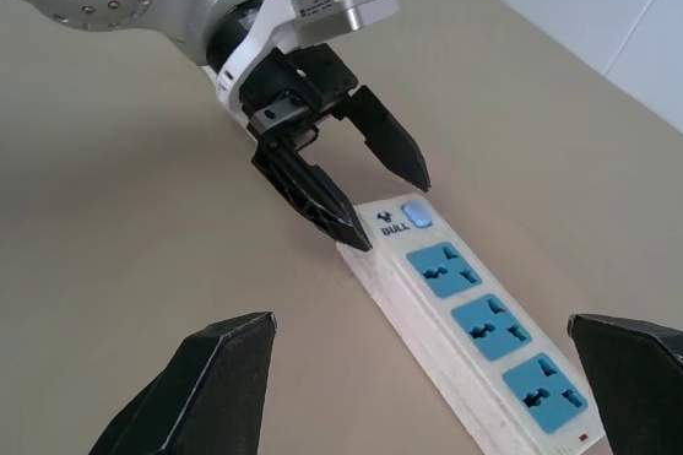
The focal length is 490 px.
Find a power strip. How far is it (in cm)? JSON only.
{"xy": [508, 383], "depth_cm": 24.0}
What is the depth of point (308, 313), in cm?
27.4
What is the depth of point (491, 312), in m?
0.266
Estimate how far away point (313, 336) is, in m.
0.265
